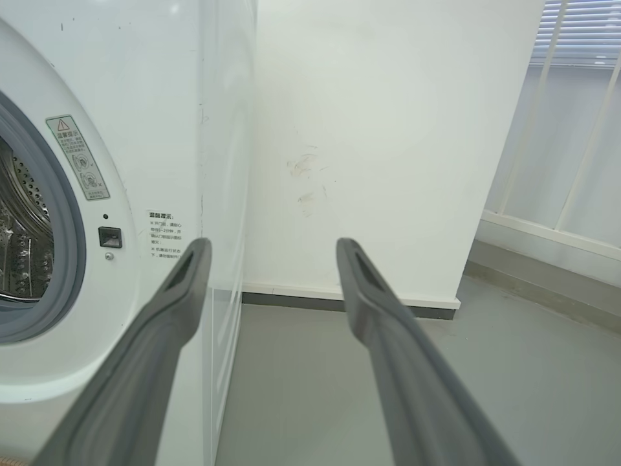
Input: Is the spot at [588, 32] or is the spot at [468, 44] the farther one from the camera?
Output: the spot at [588, 32]
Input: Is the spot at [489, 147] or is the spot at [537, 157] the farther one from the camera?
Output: the spot at [537, 157]
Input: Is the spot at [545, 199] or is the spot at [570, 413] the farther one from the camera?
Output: the spot at [545, 199]
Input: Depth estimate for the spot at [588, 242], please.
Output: 1.37 m
